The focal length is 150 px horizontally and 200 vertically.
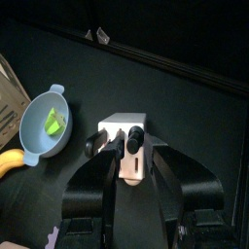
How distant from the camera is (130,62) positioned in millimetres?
441

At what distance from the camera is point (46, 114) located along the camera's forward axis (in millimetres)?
381

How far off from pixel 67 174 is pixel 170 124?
0.256 m

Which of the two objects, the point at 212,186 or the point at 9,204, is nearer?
the point at 212,186

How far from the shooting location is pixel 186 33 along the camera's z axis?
13.59 inches

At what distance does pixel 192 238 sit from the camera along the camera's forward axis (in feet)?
0.208

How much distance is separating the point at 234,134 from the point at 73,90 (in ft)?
1.345

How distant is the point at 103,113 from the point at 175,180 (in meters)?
0.331

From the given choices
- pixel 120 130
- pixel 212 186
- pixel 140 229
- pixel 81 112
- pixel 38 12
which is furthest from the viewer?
pixel 38 12

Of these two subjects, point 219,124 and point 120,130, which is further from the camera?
point 219,124

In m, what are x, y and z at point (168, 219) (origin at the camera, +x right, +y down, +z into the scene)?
(0.029, 0.048, 0.101)

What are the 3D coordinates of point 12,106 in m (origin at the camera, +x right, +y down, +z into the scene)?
(-0.273, -0.031, 0.367)

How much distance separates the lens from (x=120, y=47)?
45.4cm

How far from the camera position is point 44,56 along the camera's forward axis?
0.502 metres

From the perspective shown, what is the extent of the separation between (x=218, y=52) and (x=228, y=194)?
0.752 ft

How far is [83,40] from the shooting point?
1.610 feet

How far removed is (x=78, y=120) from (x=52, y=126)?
0.067 meters

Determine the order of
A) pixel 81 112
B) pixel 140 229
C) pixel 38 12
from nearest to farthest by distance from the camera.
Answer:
pixel 140 229, pixel 81 112, pixel 38 12

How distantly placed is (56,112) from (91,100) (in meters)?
0.092

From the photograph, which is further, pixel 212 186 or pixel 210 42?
pixel 210 42

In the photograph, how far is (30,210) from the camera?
337mm

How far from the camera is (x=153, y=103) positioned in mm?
385

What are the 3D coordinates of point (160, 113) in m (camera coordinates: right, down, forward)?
(0.085, -0.019, 0.374)
